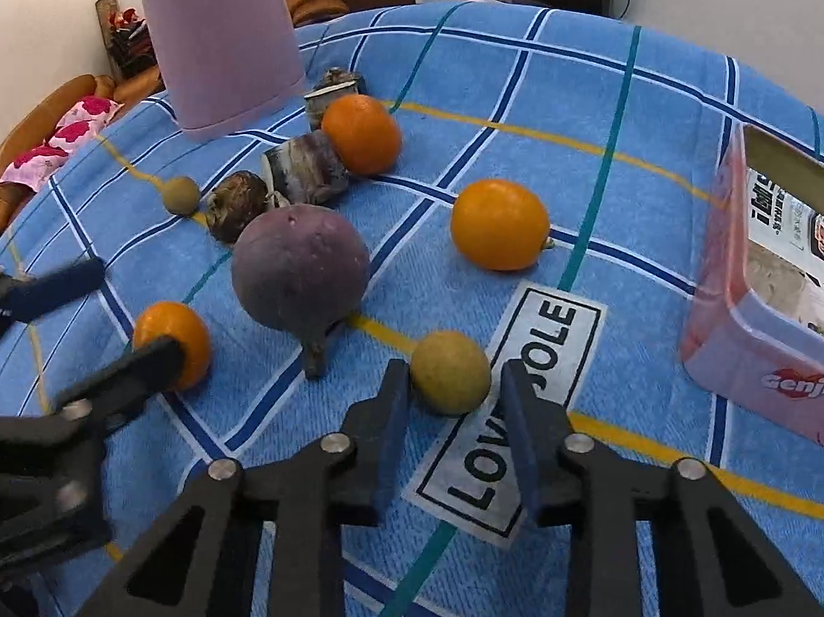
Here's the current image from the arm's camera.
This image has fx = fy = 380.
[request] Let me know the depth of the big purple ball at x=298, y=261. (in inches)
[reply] 4.4 inches
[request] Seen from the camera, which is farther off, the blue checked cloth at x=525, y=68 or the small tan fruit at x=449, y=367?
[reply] the blue checked cloth
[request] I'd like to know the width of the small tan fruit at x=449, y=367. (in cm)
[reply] 2.4 centimeters
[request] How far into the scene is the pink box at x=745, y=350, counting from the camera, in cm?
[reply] 9.4 centimeters
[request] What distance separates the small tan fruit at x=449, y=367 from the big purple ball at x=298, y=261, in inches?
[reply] 2.2 inches
